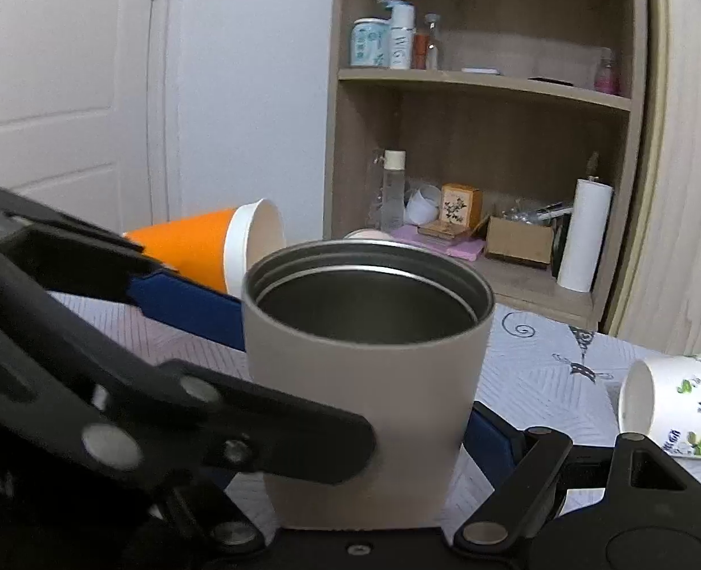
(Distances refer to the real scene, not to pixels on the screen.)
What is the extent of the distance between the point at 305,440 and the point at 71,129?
1.312m

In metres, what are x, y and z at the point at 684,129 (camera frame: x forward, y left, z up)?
(0.371, -0.401, 0.199)

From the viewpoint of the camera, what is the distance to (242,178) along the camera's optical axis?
1274 millimetres

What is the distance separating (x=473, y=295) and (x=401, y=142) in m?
0.851

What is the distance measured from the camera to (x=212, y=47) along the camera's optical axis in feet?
3.809

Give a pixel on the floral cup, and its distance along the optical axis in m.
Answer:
(695,405), 0.159 m

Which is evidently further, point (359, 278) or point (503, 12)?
point (503, 12)

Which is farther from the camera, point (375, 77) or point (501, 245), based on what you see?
point (501, 245)

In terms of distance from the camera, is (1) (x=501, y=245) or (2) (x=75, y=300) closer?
(2) (x=75, y=300)

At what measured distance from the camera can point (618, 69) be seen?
602mm

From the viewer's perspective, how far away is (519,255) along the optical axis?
0.695 meters

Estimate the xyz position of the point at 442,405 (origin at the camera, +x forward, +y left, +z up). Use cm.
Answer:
(10.1, -2.3, -3.0)

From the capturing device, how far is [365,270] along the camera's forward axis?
14.5 centimetres

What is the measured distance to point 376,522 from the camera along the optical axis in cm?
10.4

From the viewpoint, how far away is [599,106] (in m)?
0.505

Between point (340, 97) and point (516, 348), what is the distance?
0.548m

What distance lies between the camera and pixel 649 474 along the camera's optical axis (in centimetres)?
6.8

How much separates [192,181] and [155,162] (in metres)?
0.151
